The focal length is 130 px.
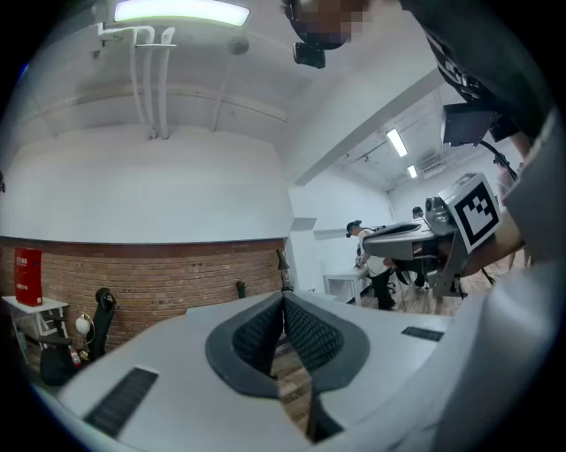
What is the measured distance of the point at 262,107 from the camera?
5.032 ft

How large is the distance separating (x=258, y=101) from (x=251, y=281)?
2.431 m

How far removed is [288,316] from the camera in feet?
0.307

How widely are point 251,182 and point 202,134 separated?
38.88 inches

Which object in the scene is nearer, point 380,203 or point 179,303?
point 179,303

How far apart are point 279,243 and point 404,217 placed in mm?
4677

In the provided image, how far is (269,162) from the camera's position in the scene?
75.45 inches

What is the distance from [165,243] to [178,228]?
0.189 meters

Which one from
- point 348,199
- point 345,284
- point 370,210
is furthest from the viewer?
point 370,210

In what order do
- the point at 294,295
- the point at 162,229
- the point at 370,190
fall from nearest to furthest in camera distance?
the point at 294,295 < the point at 162,229 < the point at 370,190

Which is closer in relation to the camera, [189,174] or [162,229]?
[162,229]

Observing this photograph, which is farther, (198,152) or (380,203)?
(380,203)

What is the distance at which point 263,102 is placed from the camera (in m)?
1.513

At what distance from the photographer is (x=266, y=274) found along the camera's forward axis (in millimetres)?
1627

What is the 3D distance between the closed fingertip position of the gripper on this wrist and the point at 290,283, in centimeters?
174.1

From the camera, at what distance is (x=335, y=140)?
3.871 feet

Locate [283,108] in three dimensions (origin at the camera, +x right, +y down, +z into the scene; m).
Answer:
(0.021, -1.776, 1.644)

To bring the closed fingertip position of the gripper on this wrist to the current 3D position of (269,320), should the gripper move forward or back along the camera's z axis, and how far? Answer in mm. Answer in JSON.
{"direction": "back", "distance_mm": 27}

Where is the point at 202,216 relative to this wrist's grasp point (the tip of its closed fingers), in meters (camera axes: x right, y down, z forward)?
(-0.830, -0.136, 1.158)

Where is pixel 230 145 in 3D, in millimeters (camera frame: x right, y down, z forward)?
(-725, -1119, 1642)

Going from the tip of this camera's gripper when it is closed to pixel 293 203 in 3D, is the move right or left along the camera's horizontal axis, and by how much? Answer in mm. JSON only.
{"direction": "right", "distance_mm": 134}

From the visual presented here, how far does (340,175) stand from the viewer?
2.948m

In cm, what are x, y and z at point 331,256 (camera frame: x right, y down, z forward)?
(87.2, 56.8, 225.3)

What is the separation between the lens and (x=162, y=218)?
104.3cm

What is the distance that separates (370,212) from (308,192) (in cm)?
253.4

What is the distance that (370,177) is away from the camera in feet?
12.071

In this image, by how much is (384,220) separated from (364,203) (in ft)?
4.436
